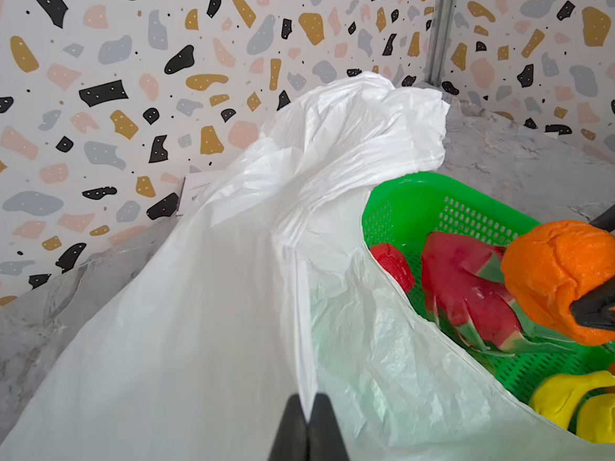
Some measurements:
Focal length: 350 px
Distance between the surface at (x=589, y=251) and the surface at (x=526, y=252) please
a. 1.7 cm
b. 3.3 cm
b.
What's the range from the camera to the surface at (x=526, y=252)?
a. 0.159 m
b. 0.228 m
b.
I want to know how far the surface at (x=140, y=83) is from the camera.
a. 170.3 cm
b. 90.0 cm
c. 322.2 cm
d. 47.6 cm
d.
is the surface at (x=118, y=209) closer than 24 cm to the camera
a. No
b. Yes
a.
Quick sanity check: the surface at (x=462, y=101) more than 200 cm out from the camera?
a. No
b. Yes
a.
